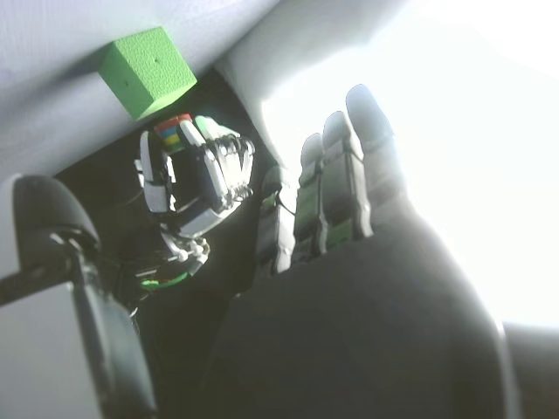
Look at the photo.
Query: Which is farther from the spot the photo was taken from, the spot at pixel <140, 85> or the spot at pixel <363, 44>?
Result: the spot at pixel <363, 44>
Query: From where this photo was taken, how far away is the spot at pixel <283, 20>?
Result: 47.9 cm
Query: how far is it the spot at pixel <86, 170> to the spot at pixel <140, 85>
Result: 64.3 cm
